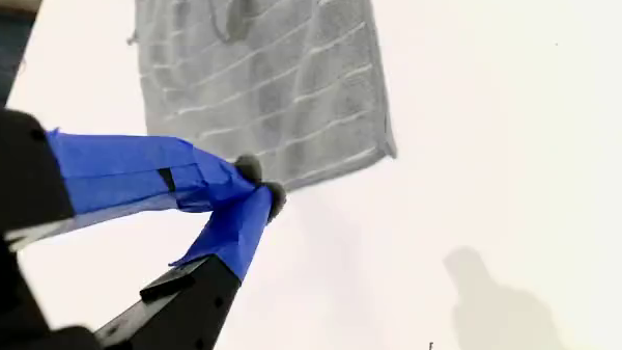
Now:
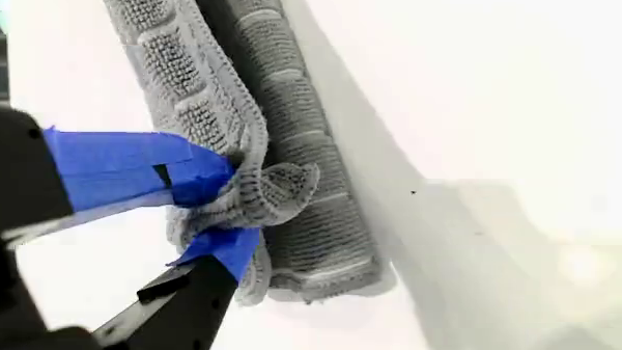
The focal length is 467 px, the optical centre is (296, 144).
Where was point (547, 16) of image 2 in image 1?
[409, 102]
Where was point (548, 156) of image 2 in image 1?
[387, 166]
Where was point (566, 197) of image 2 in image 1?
[387, 188]
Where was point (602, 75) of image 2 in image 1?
[418, 138]
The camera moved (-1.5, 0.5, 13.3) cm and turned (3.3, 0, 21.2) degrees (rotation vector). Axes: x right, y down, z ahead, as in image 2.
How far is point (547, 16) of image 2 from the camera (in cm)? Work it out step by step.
Match in image 1: (409, 102)
Lens distortion: small
Without the rotation = (409, 102) rotated by (-3.3, 0, -21.2) degrees = (391, 91)
Shift in x = 391 − 547 = -156 px
Pixels from centre = 391 − 296 = 95 px
Depth = (focal length × move right − pixels from centre × move ahead) ÷ shift = (467 × (-1.5) − 95 × 13.3) ÷ (-156) = (-700.5 − 1263.5) ÷ (-156) = -1964 ÷ (-156) = 12.6 cm
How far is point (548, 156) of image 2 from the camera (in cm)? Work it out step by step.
Match in image 1: (387, 166)
Lens distortion: small
Without the rotation = (387, 166) rotated by (-3.3, 0, -21.2) degrees = (394, 158)
Shift in x = 394 − 548 = -154 px
Pixels from centre = 394 − 296 = 98 px
Depth = (focal length × move right − pixels from centre × move ahead) ÷ shift = (467 × (-1.5) − 98 × 13.3) ÷ (-154) = (-700.5 − 1303.4) ÷ (-154) = -2003.9 ÷ (-154) = 13.0 cm
